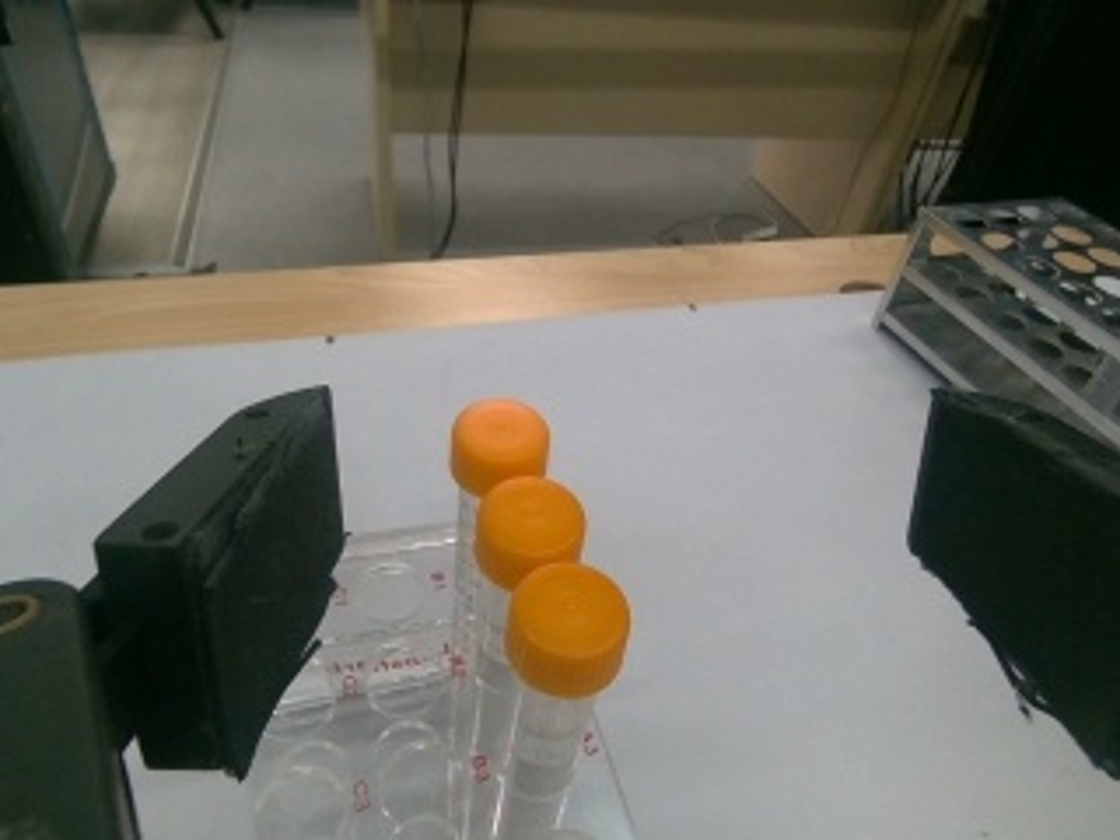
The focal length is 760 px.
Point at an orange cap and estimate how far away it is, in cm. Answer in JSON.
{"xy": [502, 428], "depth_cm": 15.9}
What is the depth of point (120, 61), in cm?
262.2
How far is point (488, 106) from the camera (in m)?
1.453
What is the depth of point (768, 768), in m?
0.235
